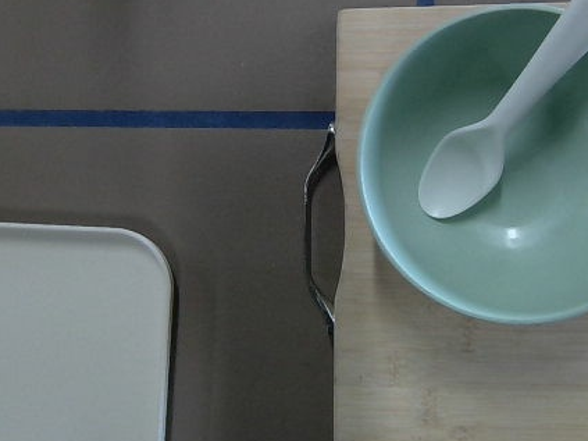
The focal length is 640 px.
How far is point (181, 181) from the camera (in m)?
0.38
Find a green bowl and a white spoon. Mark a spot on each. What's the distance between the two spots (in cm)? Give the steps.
Green bowl: at (578, 214), depth ~ 30.9 cm
White spoon: at (464, 166), depth ~ 31.1 cm
Offset in the image plane ~ 5.9 cm
Depth offset = 31.1 - 30.9 = 0.2 cm
Total distance = sqrt(offset in the image plane**2 + depth offset**2) = sqrt(5.9**2 + 0.2**2) = 5.9 cm
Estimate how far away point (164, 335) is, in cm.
37.1
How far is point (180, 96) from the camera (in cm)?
37.9
